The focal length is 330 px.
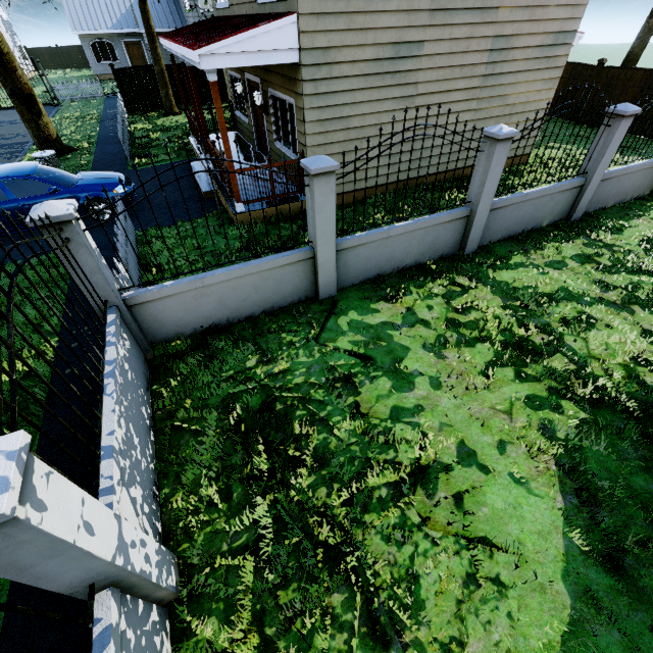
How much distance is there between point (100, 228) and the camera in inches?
342

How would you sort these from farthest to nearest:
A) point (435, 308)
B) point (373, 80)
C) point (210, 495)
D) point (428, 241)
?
point (373, 80), point (428, 241), point (435, 308), point (210, 495)

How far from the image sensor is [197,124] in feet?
33.9

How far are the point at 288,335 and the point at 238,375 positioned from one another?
1.01 metres

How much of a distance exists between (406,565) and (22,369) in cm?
606

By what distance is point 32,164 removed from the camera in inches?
330

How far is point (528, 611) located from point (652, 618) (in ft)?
3.37

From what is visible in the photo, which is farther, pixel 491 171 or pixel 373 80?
pixel 373 80

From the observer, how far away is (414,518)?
343 centimetres

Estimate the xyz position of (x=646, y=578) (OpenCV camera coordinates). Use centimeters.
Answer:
(294, 231, 300)

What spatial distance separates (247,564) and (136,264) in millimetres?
6032

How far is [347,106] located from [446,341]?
5.95 meters

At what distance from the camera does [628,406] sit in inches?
165

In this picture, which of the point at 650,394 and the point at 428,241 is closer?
the point at 650,394

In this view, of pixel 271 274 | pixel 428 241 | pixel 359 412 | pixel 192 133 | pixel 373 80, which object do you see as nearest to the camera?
pixel 359 412

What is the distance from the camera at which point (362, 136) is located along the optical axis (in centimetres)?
809

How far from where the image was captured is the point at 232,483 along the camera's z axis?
12.4 feet

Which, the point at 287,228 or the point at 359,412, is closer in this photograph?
the point at 359,412

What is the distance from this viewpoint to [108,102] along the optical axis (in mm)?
22219

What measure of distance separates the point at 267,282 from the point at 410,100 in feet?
20.5

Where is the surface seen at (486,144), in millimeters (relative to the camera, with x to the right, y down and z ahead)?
(2808, -3203, 5742)

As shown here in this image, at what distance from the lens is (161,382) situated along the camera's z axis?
493 cm

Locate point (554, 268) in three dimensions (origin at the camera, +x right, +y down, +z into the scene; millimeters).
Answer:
(4605, -1164, 6594)
